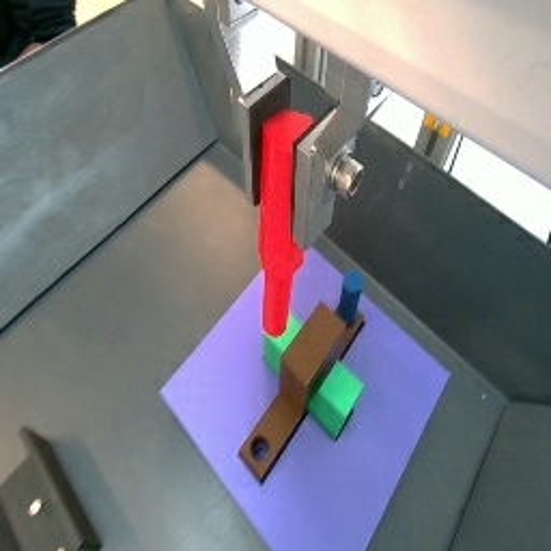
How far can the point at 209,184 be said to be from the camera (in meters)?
0.57

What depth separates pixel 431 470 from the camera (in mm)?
382

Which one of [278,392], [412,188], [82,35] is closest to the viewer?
[278,392]

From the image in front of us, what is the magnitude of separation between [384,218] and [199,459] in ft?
1.06

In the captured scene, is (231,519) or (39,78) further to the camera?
(39,78)

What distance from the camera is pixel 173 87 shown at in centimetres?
56.5

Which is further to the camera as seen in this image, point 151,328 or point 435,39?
point 151,328

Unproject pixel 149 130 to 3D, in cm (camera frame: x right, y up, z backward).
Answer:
(-19.6, 17.8, -54.7)

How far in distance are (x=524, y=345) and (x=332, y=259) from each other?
24.6 cm

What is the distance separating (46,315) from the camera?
0.46m

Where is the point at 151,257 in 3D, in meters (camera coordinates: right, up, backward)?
(-0.177, 0.020, -0.505)

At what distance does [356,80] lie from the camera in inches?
3.59

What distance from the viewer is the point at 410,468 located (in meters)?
0.38

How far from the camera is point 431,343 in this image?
449 millimetres

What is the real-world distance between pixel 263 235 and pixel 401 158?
30.2 centimetres

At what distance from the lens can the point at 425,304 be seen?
448mm

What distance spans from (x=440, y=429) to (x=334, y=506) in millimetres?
167

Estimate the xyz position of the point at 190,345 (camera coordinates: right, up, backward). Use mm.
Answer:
(-105, -70, -446)

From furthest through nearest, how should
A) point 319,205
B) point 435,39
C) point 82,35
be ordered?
point 82,35
point 319,205
point 435,39

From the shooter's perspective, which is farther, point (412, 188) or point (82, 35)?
point (82, 35)

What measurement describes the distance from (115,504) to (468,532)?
0.38m

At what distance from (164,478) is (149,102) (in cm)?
42.7

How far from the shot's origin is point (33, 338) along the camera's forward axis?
450 millimetres
